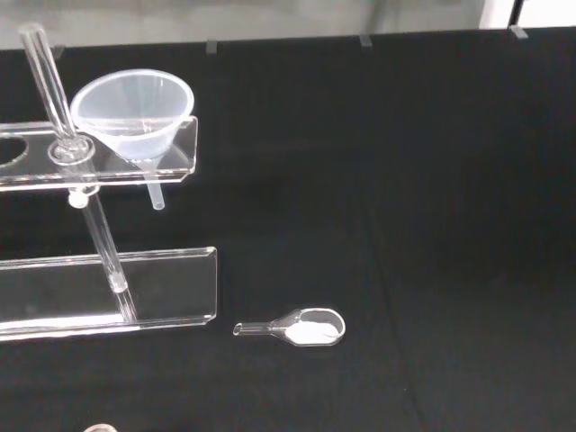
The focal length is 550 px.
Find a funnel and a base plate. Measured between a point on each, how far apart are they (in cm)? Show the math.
Funnel: at (136, 112), depth ~ 44.9 cm
Base plate: at (175, 286), depth ~ 57.3 cm
Offset in the image plane ~ 15.8 cm
Depth offset = 57.3 - 44.9 = 12.4 cm
Distance = sqrt(offset in the image plane**2 + depth offset**2) = sqrt(15.8**2 + 12.4**2) = 20.1 cm
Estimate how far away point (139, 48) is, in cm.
94.6
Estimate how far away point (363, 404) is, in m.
0.482
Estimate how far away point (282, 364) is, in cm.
50.9
